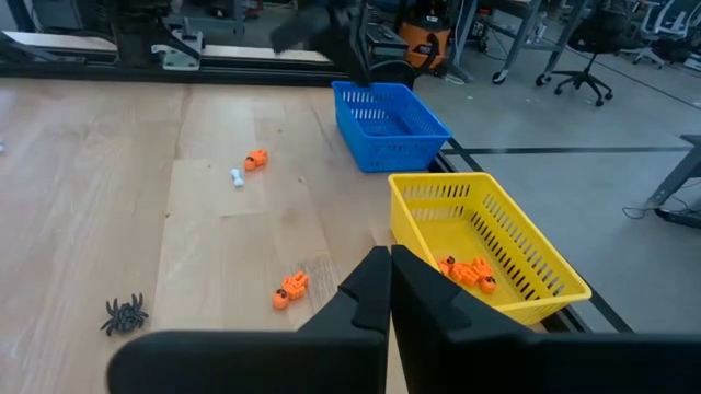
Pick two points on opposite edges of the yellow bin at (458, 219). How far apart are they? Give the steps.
Real span ~ 17.3 cm
Edge pixels: (394, 174), (574, 301)
Span in pixels = sqrt((574 - 394)**2 + (301 - 174)**2) = 220 px
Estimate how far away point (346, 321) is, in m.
0.061
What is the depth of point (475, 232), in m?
0.366
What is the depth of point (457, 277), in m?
0.312
